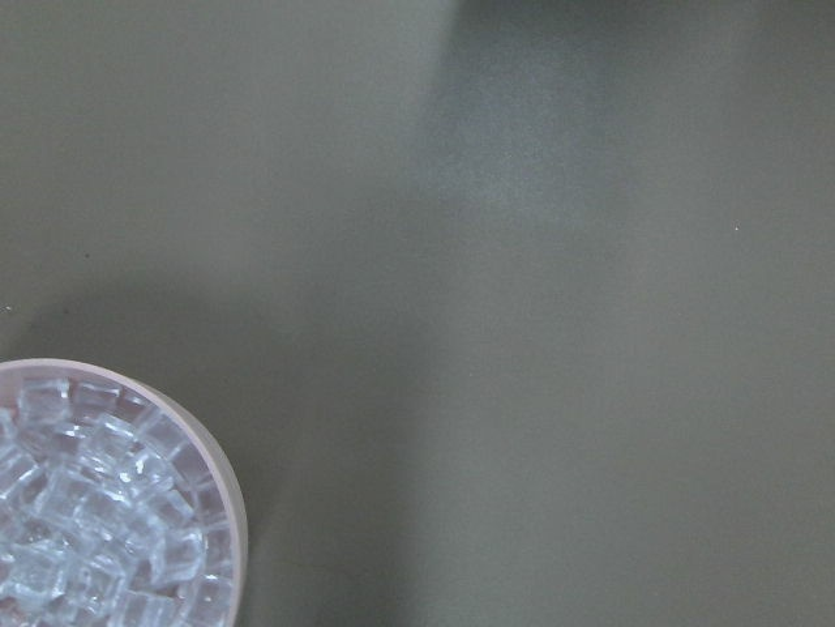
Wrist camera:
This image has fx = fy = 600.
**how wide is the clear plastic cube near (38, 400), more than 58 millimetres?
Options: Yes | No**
No

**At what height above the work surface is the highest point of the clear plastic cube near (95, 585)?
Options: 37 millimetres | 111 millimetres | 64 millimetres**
64 millimetres

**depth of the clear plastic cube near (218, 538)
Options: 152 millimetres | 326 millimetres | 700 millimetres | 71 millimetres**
326 millimetres

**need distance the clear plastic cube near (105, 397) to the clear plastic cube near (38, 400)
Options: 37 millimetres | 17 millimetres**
37 millimetres

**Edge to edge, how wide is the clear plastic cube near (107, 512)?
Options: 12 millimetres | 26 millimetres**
26 millimetres

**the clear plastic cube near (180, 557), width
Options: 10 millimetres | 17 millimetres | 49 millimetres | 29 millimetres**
29 millimetres

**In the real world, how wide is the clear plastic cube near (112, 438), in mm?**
23 millimetres

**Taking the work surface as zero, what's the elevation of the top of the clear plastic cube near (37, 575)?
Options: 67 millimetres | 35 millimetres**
67 millimetres

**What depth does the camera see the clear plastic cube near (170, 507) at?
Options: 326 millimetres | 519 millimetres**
326 millimetres

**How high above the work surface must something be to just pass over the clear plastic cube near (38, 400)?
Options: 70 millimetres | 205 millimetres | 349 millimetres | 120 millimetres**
70 millimetres

